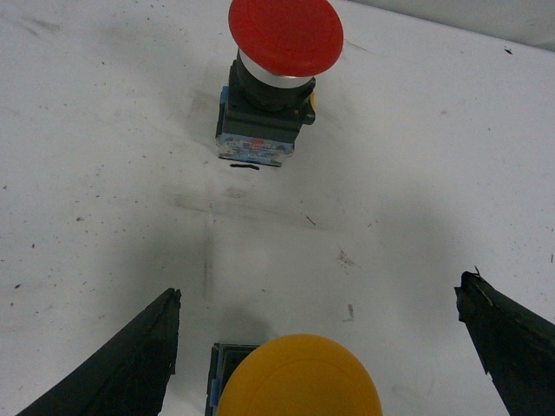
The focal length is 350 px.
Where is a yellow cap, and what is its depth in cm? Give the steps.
Position in the image: (297, 374)
Edges: (232, 375), (368, 375)
Size in pixels = 368 - 232 = 136 px
Actual size ≈ 3.2 cm
Distance from the camera = focal length · actual size / size in pixels = 350 · 3.2 / 136 = 8.2 cm
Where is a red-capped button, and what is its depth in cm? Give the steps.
Position in the image: (291, 36)
Edges: (234, 38), (342, 38)
Size in pixels = 342 - 234 = 108 px
Actual size ≈ 3.6 cm
Distance from the camera = focal length · actual size / size in pixels = 350 · 3.6 / 108 = 11.7 cm
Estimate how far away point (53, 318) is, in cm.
13.6
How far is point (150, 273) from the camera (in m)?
0.150
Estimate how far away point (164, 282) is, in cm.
15.0
